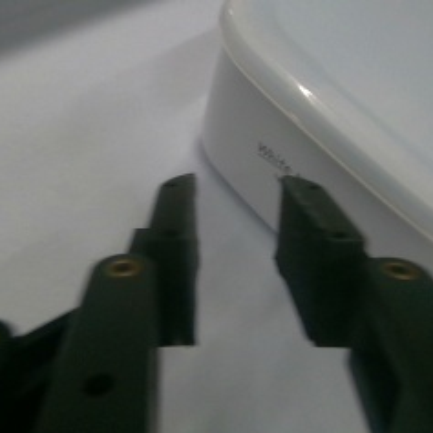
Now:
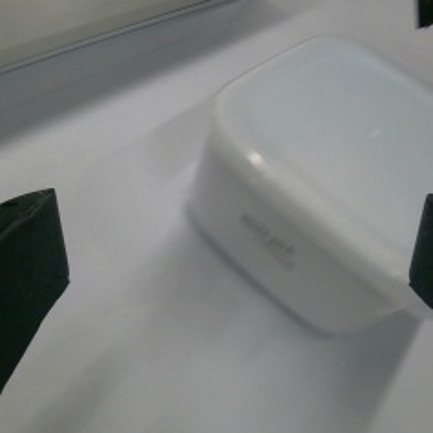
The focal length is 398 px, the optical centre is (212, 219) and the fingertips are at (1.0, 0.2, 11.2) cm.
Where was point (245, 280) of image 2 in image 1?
[262, 229]
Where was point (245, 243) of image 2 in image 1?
[264, 185]
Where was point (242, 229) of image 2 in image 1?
[258, 162]
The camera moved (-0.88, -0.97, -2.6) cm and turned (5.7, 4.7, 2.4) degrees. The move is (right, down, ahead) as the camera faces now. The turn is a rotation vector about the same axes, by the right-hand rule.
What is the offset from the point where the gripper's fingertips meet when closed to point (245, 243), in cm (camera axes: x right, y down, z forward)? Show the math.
Same point in image 1: (264, 185)
Lens distortion: small
With the camera's turn undone = (264, 185) rotated by (-5.7, -4.7, -2.4) degrees = (230, 223)
Parallax in y = 223 - 243 = -20 px
Pixels from centre = 223 - 219 = 4 px
Depth = (focal length * move down - pixels from centre * move ahead) / parallax = (398 * (-0.97) - 4 * (-2.6)) / (-20) = (-386.06 - (-10.4)) / (-20) = -375.66 / (-20) = 18.8 cm
Right of the camera = (x - centre x) * depth / focal length = (245 - 212) * 18.8 / 398 = 1.6 cm
Down from the camera = (y - centre y) * depth / focal length = (243 - 219) * 18.8 / 398 = 1.1 cm
From the fingertips = (right, down, depth) - fingertips = (1.6, 1.1, 18.8) - (1.0, 0.2, 11.2) = (0.6, 0.9, 7.6) cm
Would closing now pinch that exact spot? no
